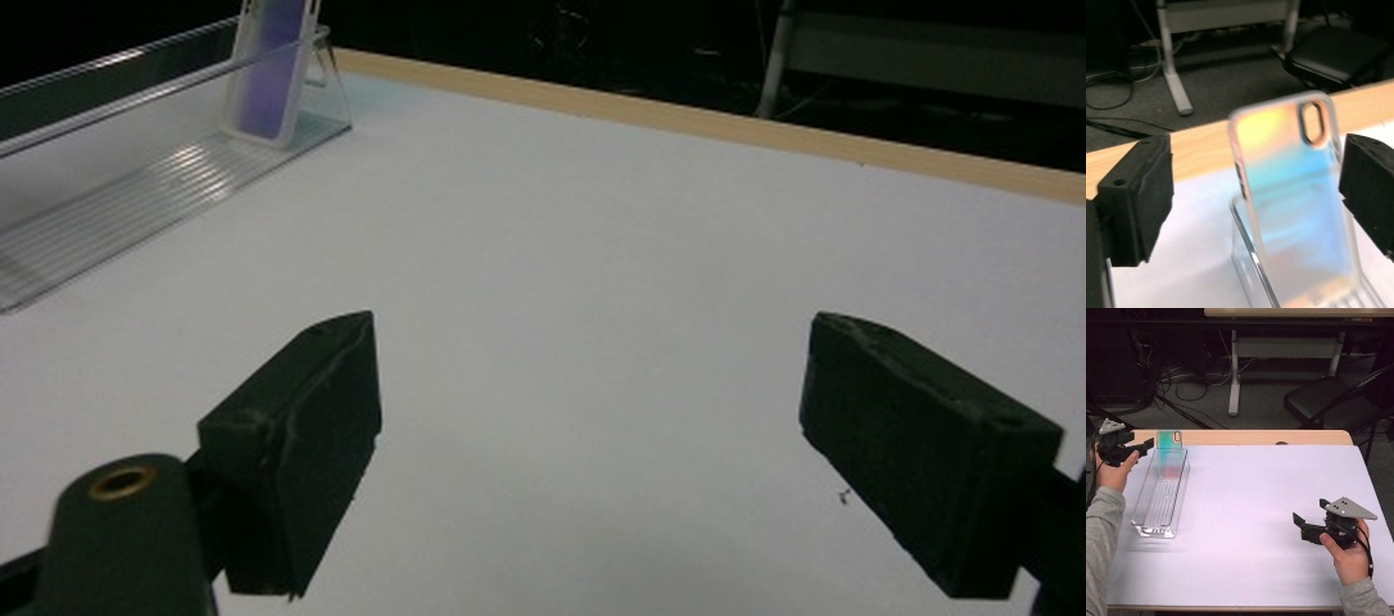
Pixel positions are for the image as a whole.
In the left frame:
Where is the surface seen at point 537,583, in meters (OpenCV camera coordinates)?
(-0.002, 0.088, 0.176)

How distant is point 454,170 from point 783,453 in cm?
27.0

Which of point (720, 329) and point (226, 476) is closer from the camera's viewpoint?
point (226, 476)

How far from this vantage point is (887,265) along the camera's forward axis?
0.279 m

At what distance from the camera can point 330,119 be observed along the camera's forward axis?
0.441m

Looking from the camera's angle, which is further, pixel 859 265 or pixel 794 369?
pixel 859 265

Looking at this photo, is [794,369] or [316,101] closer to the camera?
[794,369]

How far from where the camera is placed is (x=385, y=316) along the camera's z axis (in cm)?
27.3

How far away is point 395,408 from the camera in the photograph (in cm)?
23.1

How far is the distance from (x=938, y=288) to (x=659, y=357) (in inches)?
5.66

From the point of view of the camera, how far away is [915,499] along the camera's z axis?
0.074m

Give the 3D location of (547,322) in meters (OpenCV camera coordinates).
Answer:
(0.002, 0.007, 0.264)

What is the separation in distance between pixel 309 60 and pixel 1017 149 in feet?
6.449

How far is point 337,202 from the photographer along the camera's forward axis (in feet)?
1.171

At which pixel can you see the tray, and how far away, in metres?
(126, 165), 0.390 metres

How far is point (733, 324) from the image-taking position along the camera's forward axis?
25.5 centimetres

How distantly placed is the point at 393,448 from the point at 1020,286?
0.296 m

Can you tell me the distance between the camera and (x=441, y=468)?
209 millimetres
